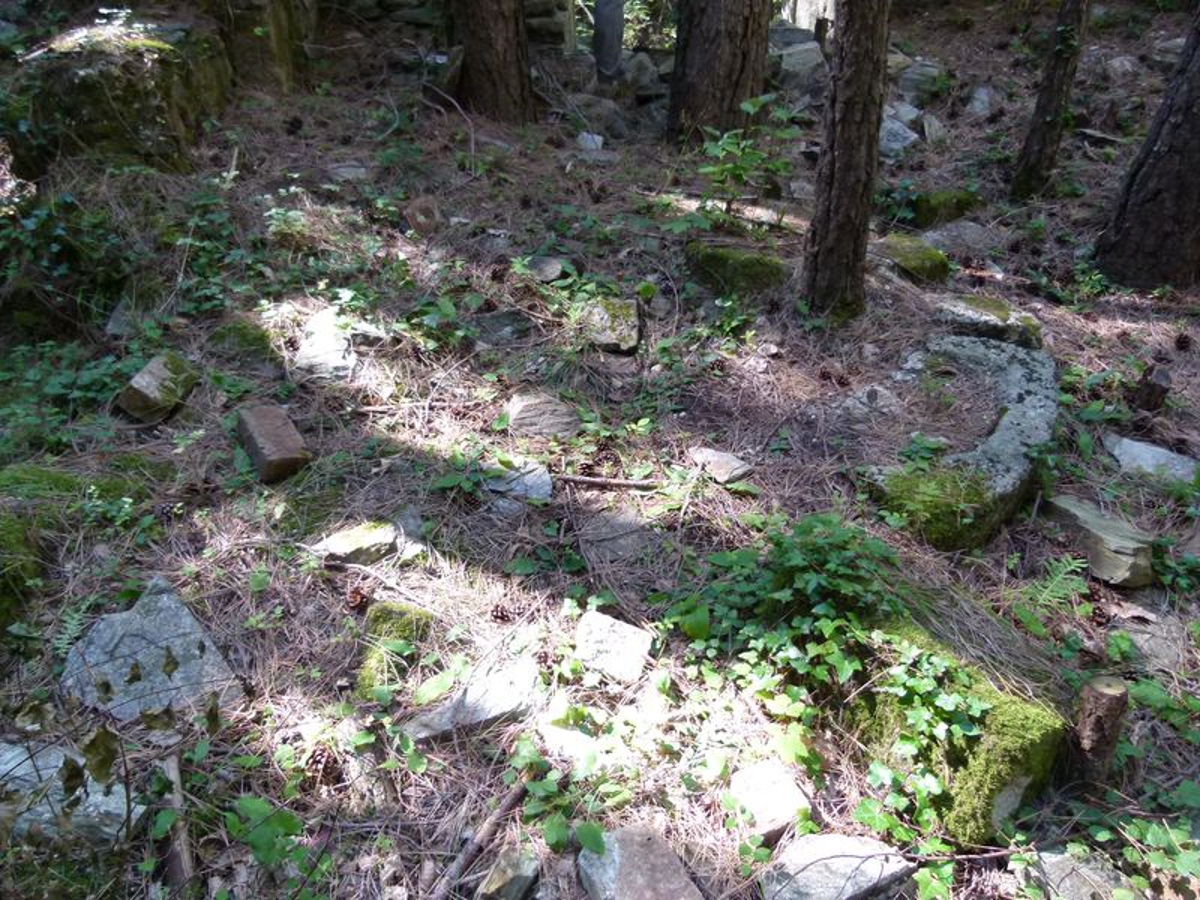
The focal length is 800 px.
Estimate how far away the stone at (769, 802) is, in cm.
228.3
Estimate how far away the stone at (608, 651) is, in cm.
266.8
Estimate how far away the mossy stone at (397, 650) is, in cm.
268.6
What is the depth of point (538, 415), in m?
3.64
